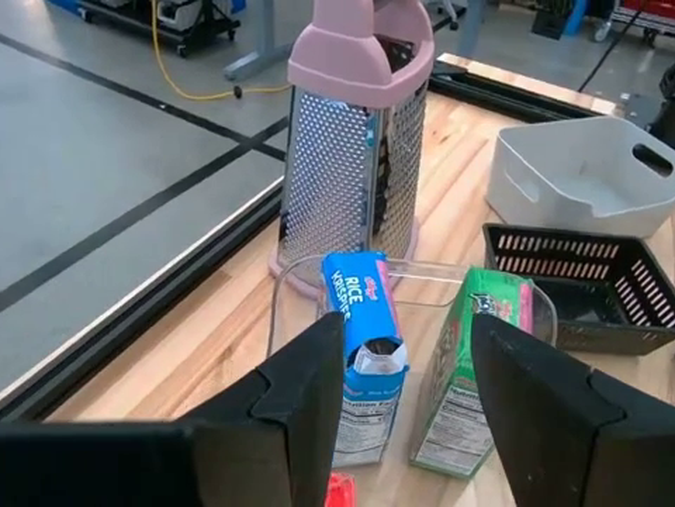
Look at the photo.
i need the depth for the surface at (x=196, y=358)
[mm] It's about 350 mm away.
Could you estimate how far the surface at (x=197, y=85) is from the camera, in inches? 101 in from the camera.
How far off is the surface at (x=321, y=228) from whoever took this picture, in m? Looks like 0.36 m.
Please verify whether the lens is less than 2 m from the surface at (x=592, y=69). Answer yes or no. no
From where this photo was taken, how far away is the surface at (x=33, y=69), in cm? I'd estimate 254 cm.
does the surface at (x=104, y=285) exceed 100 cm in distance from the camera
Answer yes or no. yes
